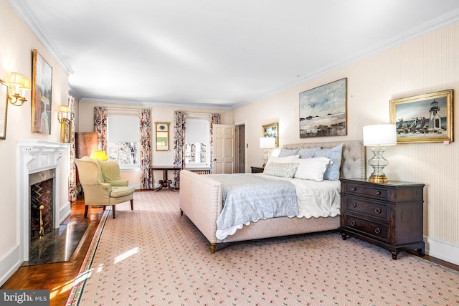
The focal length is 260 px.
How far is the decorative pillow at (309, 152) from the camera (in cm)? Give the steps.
Opposite edges: (298, 150), (321, 149)
Actual size ~ 38.8 cm
Size in pixels = sqrt((321 - 298)**2 + (150 - 149)**2) = 23 px
Depth = focal length * actual size / size in pixels = 260 * 38.8 / 23 = 438.6 cm
